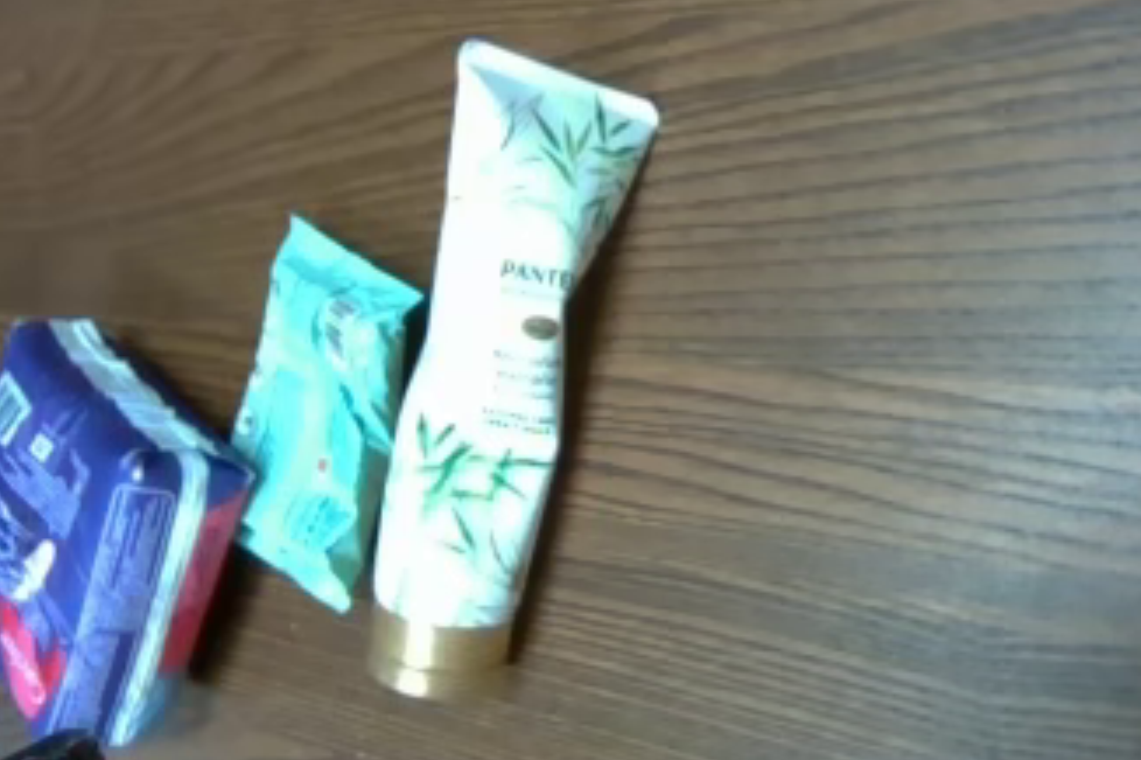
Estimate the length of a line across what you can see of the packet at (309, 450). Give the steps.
Actual span ~ 12.3 cm
Edges: (283, 570), (354, 255)
Span in the image = sqrt((354 - 283)**2 + (570 - 255)**2) = 323 px
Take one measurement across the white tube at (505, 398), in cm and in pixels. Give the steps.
Actual span ~ 21.1 cm
Edges: (455, 694), (561, 70)
Span in the image = sqrt((561 - 455)**2 + (694 - 70)**2) = 633 px
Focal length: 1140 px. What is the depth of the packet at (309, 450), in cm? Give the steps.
Depth = focal length * actual span / span in the image = 1140 * 12.3 / 323 = 43.4 cm
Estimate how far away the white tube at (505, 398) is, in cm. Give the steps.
Depth = focal length * actual span / span in the image = 1140 * 21.1 / 633 = 38.0 cm
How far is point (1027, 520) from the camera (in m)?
0.334
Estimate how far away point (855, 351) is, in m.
0.362
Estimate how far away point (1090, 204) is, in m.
0.334
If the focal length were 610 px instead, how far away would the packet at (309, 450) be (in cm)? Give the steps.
Depth = focal length * actual span / span in the image = 610 * 12.3 / 323 = 23.2 cm
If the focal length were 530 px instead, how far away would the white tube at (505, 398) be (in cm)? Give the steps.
Depth = focal length * actual span / span in the image = 530 * 21.1 / 633 = 17.7 cm
